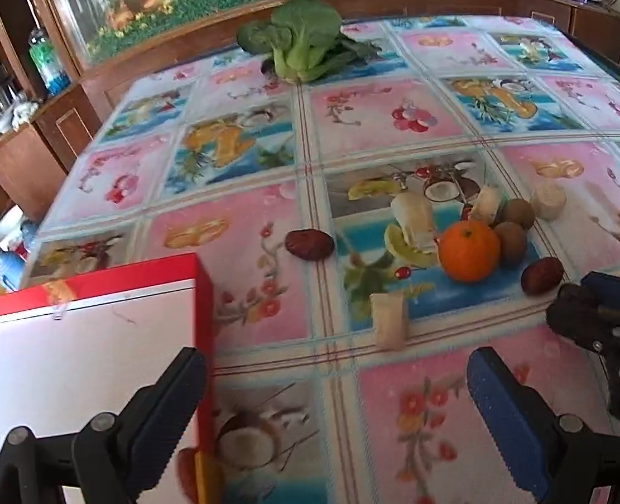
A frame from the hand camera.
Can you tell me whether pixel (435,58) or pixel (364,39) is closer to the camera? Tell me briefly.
Pixel (435,58), by the look of it.

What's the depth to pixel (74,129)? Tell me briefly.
That's 108.3 cm.

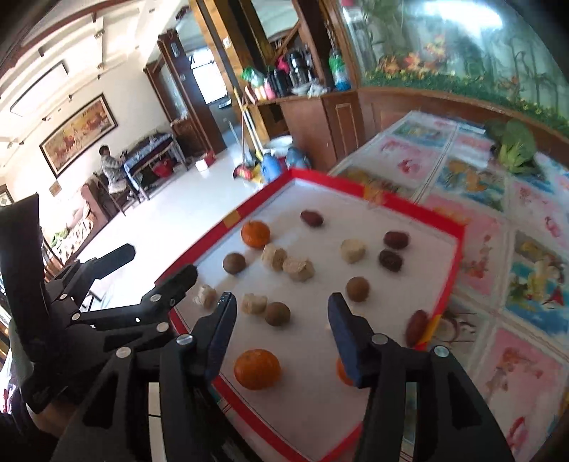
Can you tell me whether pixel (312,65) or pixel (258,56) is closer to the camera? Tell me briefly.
Pixel (312,65), by the look of it.

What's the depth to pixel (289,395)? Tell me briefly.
That's 14.0 cm.

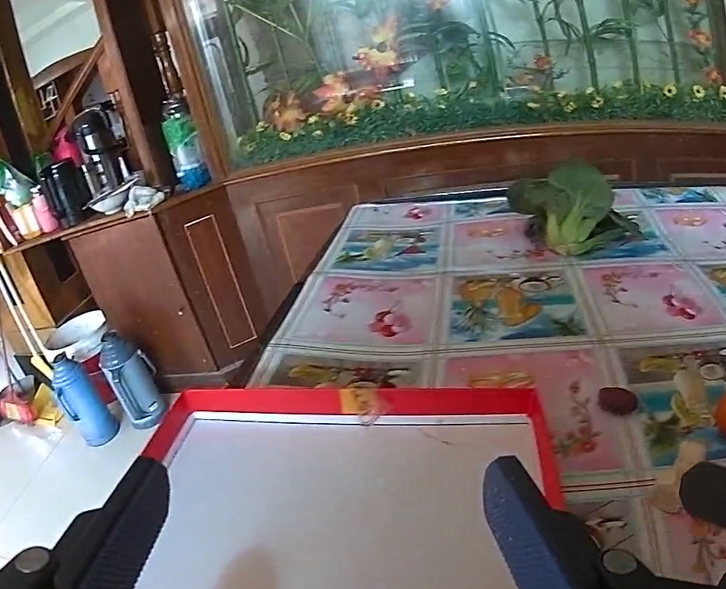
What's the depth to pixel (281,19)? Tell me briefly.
That's 125.7 cm.

